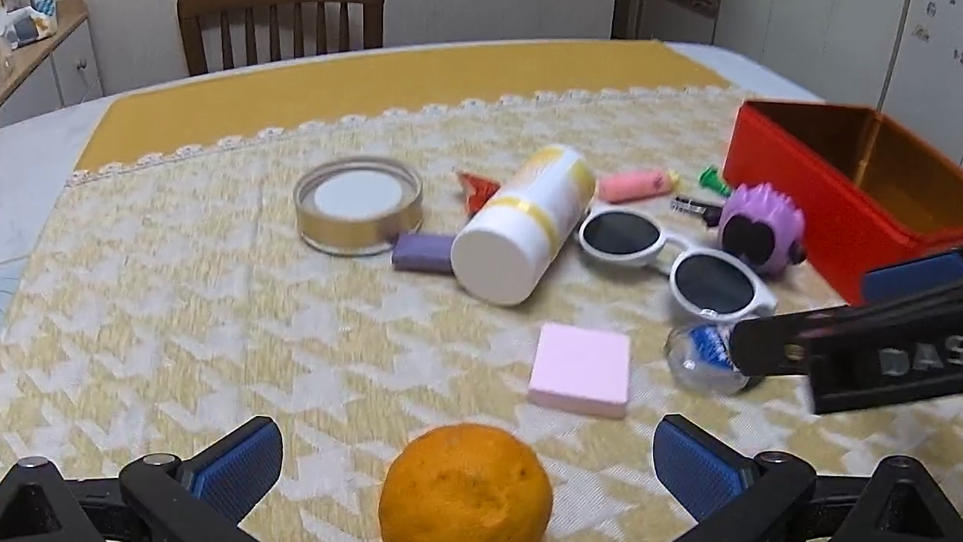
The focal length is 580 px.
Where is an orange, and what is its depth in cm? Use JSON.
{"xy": [464, 502], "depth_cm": 15.2}
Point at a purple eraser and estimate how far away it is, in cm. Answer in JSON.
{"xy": [422, 253], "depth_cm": 30.3}
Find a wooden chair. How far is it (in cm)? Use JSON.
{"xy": [282, 16], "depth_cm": 108.8}
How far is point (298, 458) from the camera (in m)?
0.217
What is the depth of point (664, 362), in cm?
26.3
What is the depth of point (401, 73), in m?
0.550
